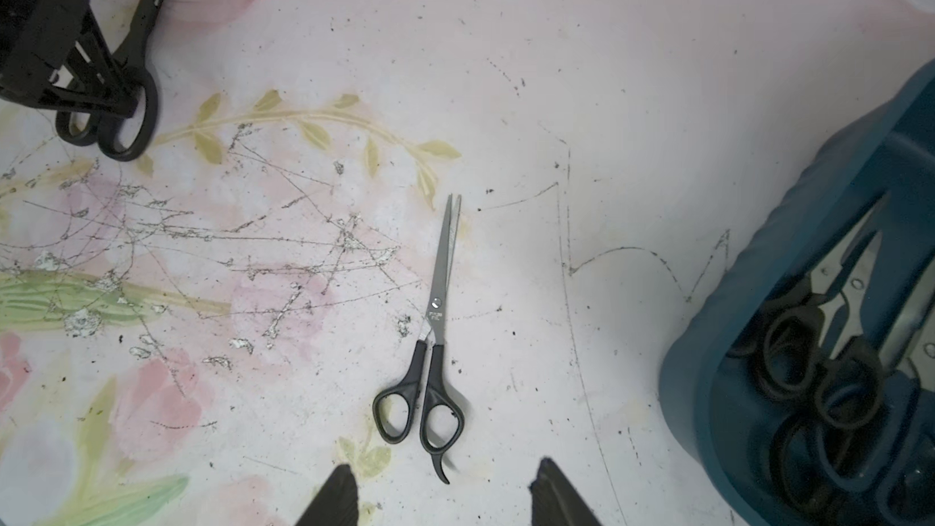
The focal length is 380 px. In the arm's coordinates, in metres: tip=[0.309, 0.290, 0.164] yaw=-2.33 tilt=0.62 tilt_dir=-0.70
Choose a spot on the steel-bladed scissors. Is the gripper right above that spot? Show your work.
Steel-bladed scissors: at (436, 346)
Spot straight below the gripper: (453, 390)
Error right in the image ≈ -0.011 m
Error up in the image ≈ 0.026 m
Image right, in the arm's axes = (cos(yaw), sin(yaw)) = (cos(-2.33), sin(-2.33)) = (-0.688, -0.725)
Image up, in the arm's axes = (-sin(yaw), cos(yaw)) = (0.725, -0.688)
Move = error right × image right + error up × image up = -0.011 × (-0.688, -0.725) + 0.026 × (0.725, -0.688) = (0.026, -0.010) m
Goal = tip + move = (0.309, 0.290) + (0.026, -0.010) = (0.335, 0.280) m
Length of the move = √(0.026² + (-0.010)²) = 0.028 m
Lined up (within 0.02 m)? 0.028 ≥ 0.02, so no
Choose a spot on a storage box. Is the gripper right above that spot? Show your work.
Storage box: at (756, 286)
Spot straight below the gripper: (453, 390)
Error right in the image ≈ 0.139 m
Error up in the image ≈ 0.054 m
Image right, in the arm's axes = (cos(yaw), sin(yaw)) = (cos(-2.33), sin(-2.33)) = (-0.688, -0.725)
Image up, in the arm's axes = (-sin(yaw), cos(yaw)) = (0.725, -0.688)
Move = error right × image right + error up × image up = 0.139 × (-0.688, -0.725) + 0.054 × (0.725, -0.688) = (-0.056, -0.138) m
Goal = tip + move = (0.309, 0.290) + (-0.056, -0.138) = (0.253, 0.152) m
Length of the move = √((-0.056)² + (-0.138)²) = 0.149 m
Lined up (within 0.02 m)? 0.149 ≥ 0.02, so no
